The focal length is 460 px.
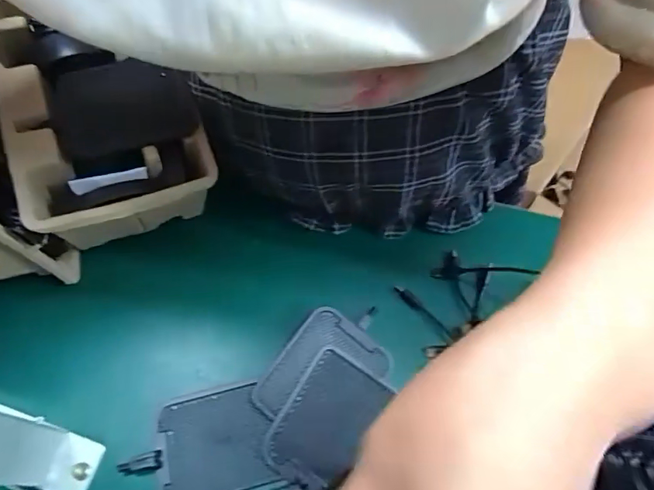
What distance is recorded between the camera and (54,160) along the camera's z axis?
331mm

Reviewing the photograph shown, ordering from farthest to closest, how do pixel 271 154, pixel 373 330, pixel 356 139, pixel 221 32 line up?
pixel 373 330, pixel 271 154, pixel 356 139, pixel 221 32

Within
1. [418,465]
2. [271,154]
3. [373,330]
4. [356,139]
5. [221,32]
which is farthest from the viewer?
[373,330]

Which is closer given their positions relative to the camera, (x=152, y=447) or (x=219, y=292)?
(x=152, y=447)

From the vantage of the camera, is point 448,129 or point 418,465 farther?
point 448,129

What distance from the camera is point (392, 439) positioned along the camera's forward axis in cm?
14.3

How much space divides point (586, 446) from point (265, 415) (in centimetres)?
26.6

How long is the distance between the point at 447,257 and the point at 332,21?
30.3cm

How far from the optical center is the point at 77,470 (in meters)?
0.34

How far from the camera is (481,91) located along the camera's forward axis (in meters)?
0.32

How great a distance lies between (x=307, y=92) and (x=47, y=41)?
0.25m

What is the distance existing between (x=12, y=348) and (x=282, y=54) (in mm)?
357

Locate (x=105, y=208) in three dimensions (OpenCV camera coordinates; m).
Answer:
(-0.163, -0.027, 0.326)

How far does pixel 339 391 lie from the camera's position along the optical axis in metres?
0.38

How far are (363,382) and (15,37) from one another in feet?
1.32

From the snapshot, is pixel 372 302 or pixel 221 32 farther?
pixel 372 302

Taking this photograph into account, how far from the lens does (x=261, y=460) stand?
1.166 feet

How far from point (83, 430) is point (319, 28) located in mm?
349

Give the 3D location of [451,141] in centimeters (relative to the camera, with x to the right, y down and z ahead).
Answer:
(9.0, -7.6, 33.9)

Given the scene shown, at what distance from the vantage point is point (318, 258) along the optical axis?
1.450ft

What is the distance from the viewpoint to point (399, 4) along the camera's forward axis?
16.6 cm

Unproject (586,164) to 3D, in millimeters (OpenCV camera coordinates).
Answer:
(116, -37, 217)

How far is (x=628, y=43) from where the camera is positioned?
7.76 inches
